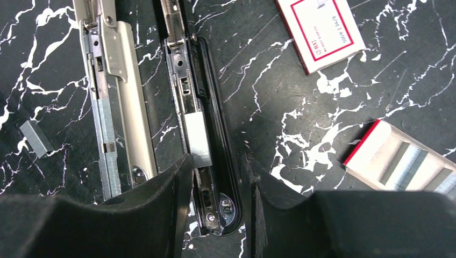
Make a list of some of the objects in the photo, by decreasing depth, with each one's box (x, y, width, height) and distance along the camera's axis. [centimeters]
silver staple strip: [19, 120, 35, 38]; 21.5 cm
silver staple strip: [98, 98, 17, 45]; 17.2 cm
silver staple strip: [104, 152, 18, 45]; 17.2 cm
red and white box: [344, 120, 112, 71]; 15.5 cm
silver staple strip: [397, 149, 31, 42]; 15.5 cm
red and white box: [276, 0, 90, 75]; 15.4 cm
silver staple strip: [184, 112, 28, 56]; 15.4 cm
silver staple strip: [386, 145, 41, 45]; 15.4 cm

